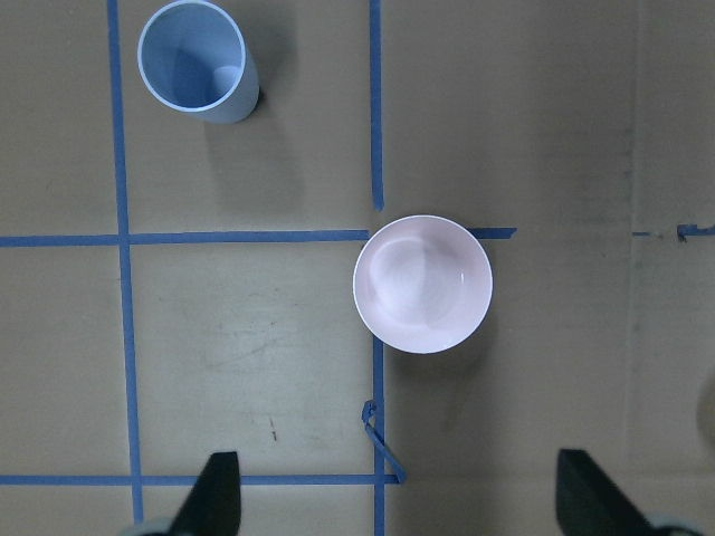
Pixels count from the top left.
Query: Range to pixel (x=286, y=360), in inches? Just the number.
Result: 19.5
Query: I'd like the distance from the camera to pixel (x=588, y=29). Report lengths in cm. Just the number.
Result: 46.2
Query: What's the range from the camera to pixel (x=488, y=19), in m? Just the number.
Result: 0.463
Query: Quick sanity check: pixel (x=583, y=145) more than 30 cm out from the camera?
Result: Yes.
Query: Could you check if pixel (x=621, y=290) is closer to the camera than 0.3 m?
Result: No.
